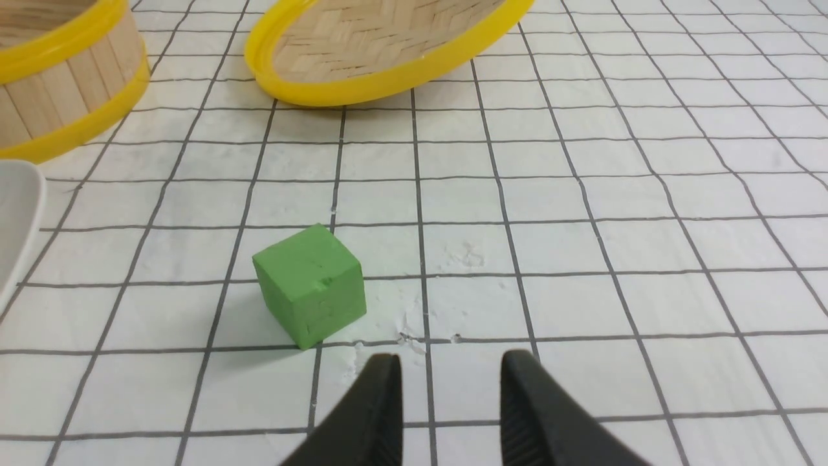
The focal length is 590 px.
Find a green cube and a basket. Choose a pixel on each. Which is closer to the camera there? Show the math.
Green cube: pixel (310, 285), depth ≈ 24.2 cm
Basket: pixel (58, 72), depth ≈ 33.8 cm
Comparison: 24.2 < 33.8
Answer: green cube
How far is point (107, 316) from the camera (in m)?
0.270
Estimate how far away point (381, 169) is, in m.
0.355
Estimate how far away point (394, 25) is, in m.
0.443
